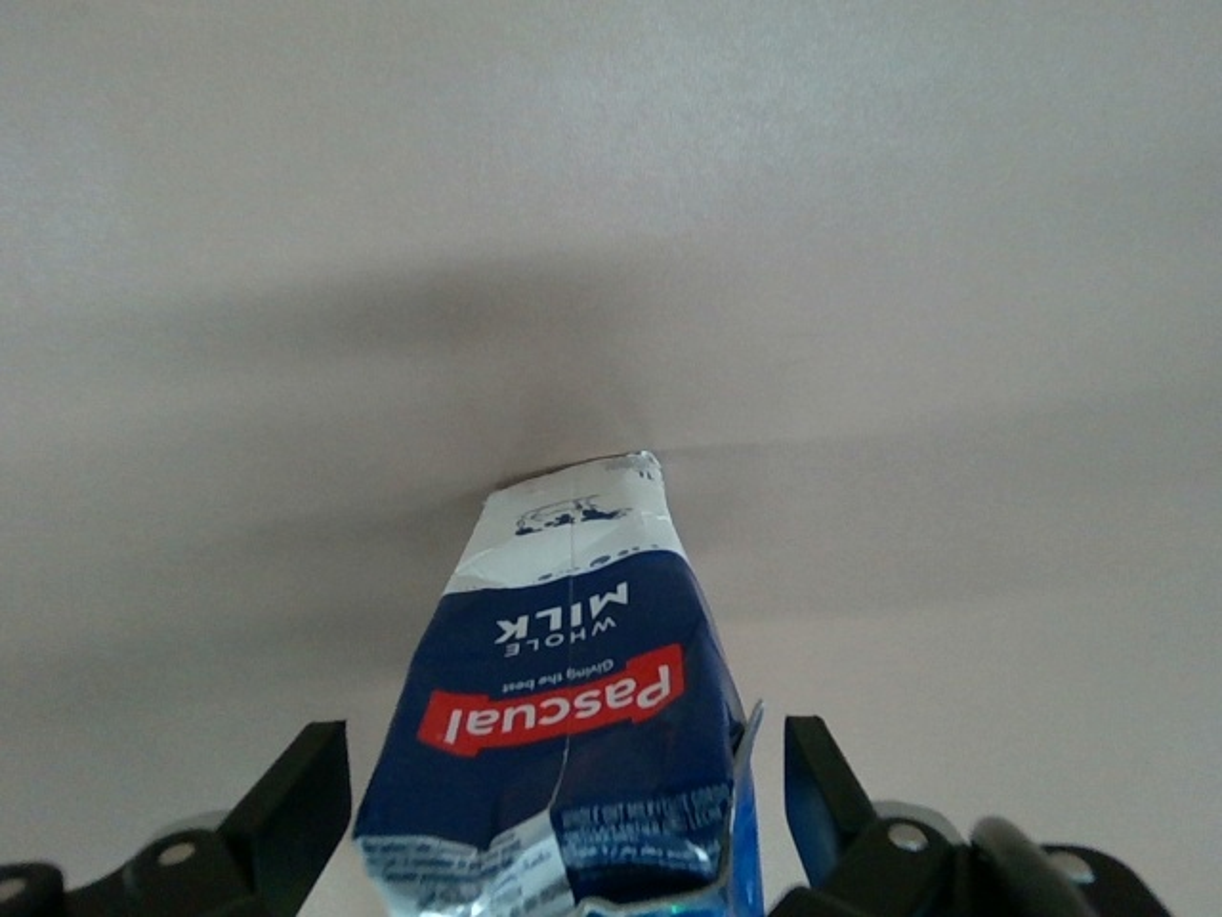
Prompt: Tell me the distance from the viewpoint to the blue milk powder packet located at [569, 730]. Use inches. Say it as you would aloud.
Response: six inches

